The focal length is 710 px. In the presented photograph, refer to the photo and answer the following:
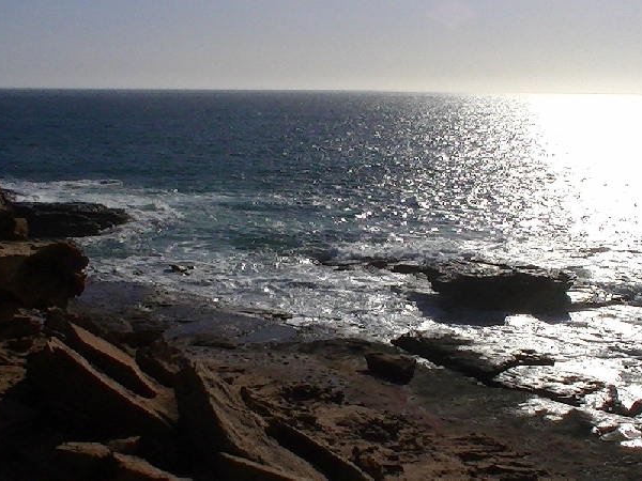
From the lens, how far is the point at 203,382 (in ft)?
38.2

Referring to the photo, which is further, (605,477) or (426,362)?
(426,362)

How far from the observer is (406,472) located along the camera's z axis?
49.0 feet

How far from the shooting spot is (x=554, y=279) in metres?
29.0

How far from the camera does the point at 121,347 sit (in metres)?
13.8

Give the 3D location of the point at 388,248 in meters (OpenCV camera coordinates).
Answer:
(3.71, 0.44, 38.67)

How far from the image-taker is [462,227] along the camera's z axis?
150 feet

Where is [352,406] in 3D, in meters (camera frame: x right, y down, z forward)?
(0.83, 4.35, 18.56)

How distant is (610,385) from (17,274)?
17496 mm

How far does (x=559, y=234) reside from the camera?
44.1 m

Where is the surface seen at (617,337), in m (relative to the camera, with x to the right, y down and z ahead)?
(10.80, 3.52, 25.44)

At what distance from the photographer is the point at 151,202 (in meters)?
51.3

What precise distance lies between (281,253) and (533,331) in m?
15.3

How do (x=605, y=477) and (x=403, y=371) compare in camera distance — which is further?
(x=403, y=371)

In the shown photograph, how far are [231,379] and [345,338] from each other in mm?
7687

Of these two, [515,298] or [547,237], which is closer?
[515,298]

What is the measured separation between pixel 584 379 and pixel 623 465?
5.13 metres

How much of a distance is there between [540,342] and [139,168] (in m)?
53.6

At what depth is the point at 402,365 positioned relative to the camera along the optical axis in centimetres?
2131

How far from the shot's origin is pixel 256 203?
5282cm

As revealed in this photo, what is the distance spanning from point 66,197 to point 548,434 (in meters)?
41.8

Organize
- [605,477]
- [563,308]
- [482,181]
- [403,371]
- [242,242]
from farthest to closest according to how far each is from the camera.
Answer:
[482,181]
[242,242]
[563,308]
[403,371]
[605,477]

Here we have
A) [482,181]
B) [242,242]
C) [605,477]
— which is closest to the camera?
[605,477]
